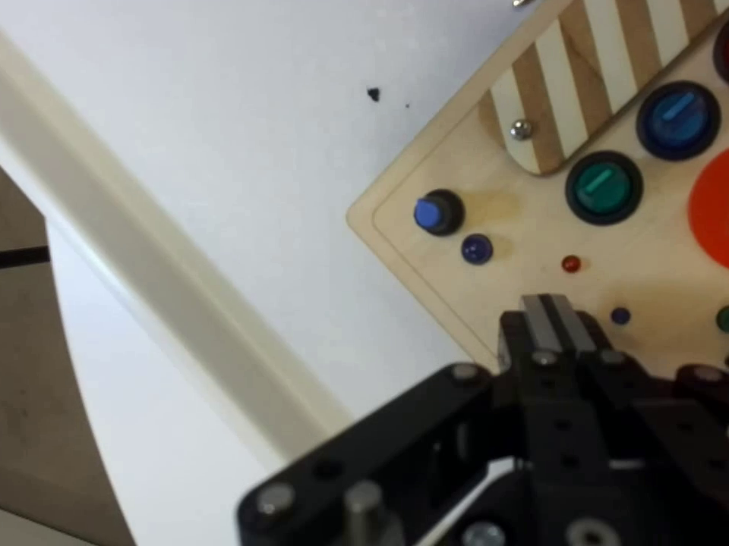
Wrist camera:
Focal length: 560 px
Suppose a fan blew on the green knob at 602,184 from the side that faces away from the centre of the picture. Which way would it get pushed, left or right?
left
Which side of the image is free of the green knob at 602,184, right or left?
left
